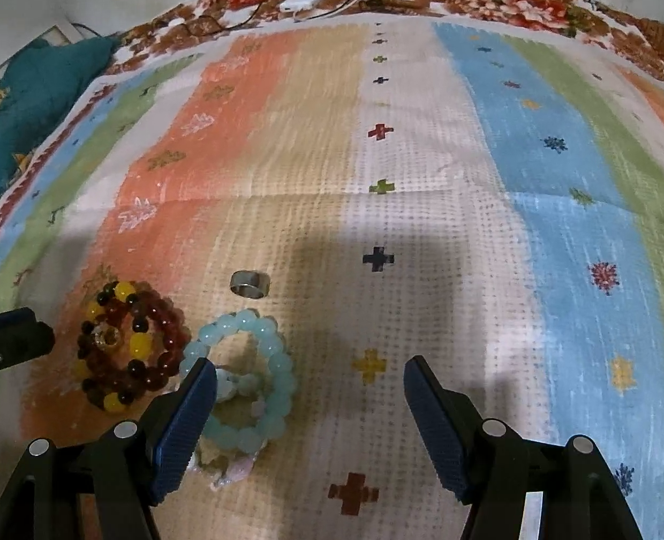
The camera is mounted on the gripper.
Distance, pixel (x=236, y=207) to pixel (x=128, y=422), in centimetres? 16.7
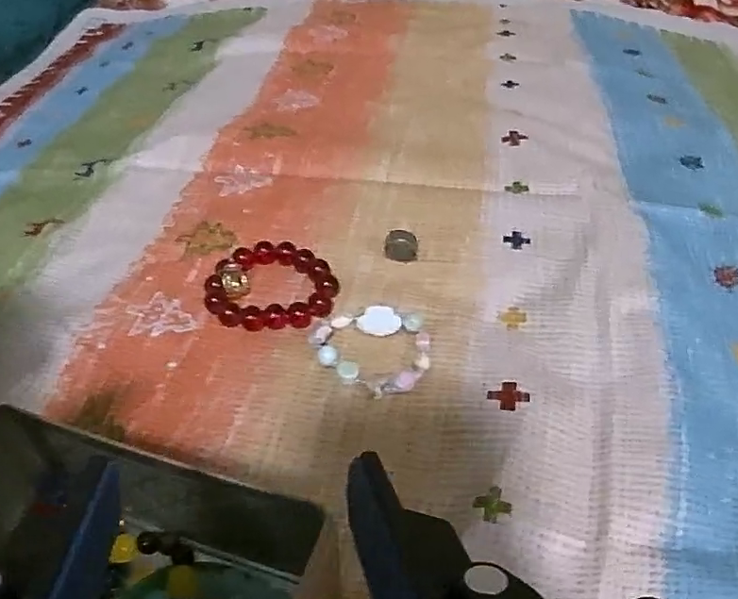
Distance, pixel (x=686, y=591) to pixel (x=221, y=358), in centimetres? 24.8
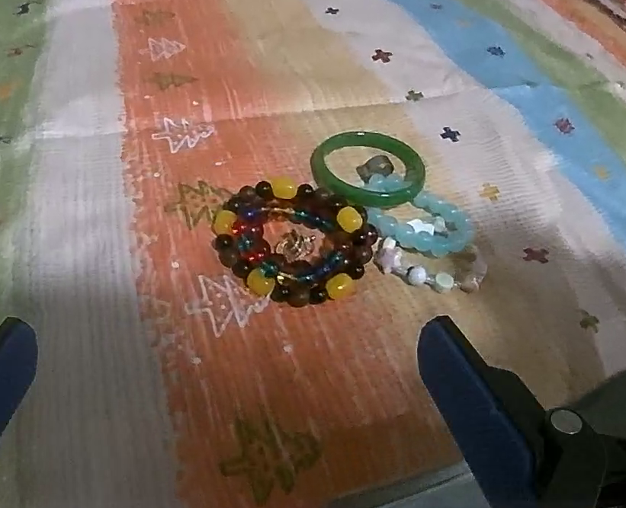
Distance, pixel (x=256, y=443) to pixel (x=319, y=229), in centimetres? 12.2
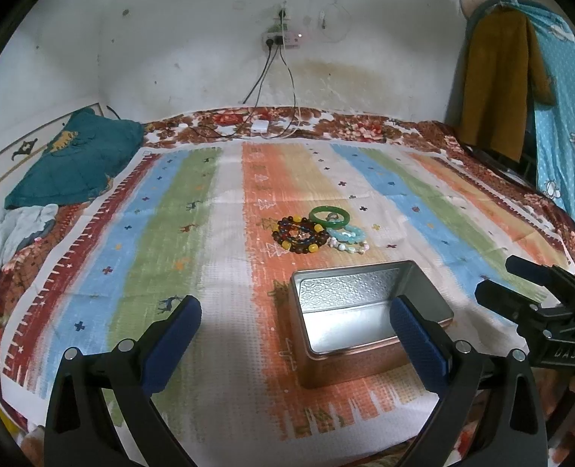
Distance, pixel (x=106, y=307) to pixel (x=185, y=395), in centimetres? 16.2
